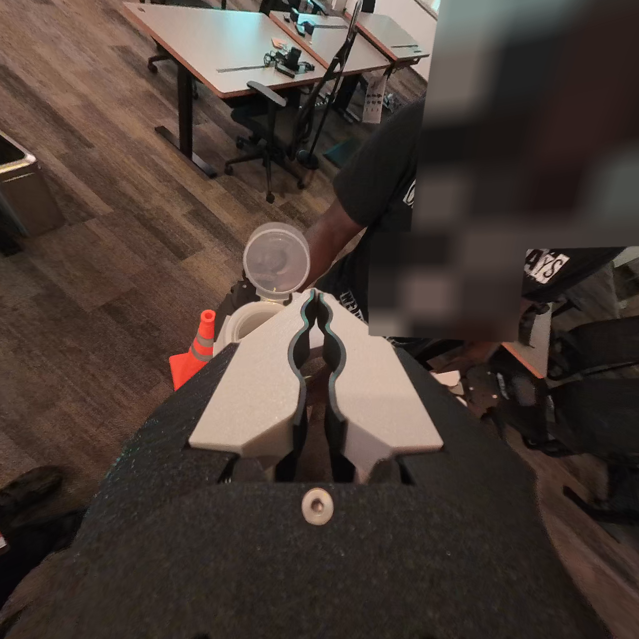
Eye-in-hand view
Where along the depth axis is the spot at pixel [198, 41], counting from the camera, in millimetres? approx. 1640 millimetres
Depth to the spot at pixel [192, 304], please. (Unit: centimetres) approx. 158.7 centimetres
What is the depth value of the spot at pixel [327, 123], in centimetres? approx. 318.8 centimetres
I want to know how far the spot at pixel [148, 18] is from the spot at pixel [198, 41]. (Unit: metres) approx. 0.260 metres
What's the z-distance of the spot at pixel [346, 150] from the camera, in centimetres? approx. 305.9 centimetres
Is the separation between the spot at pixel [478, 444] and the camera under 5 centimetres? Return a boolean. false
